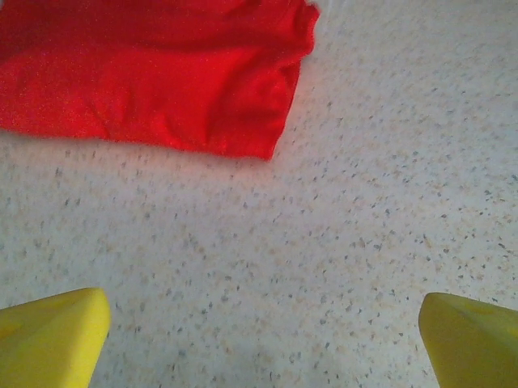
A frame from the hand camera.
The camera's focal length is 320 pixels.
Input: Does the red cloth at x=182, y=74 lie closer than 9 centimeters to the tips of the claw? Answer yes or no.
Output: no
